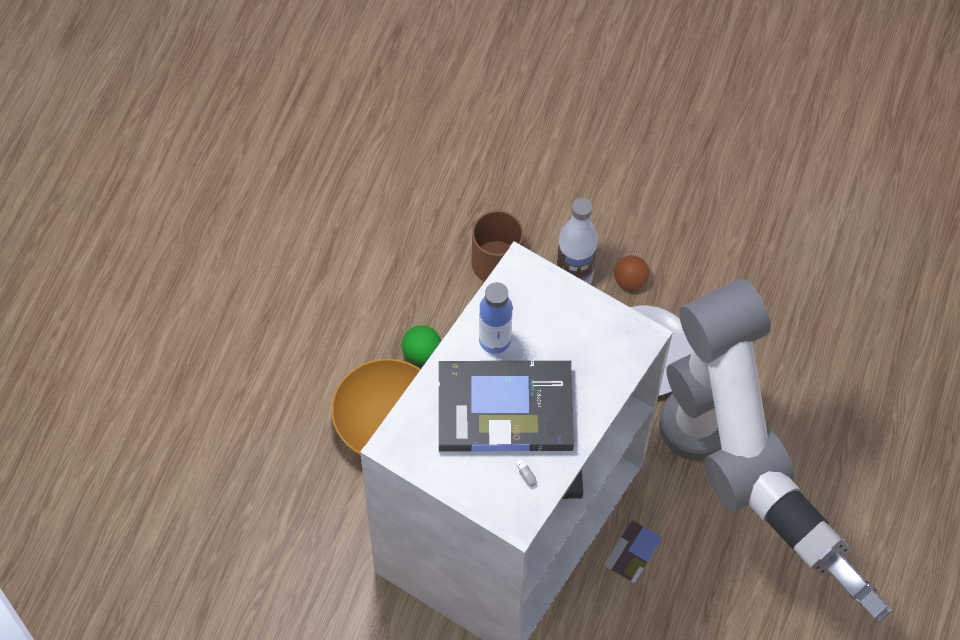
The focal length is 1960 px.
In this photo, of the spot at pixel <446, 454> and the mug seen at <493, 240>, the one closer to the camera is the spot at pixel <446, 454>.
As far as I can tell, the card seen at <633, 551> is 3.0 m from the camera.
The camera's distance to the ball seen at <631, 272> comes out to 3.1 m.
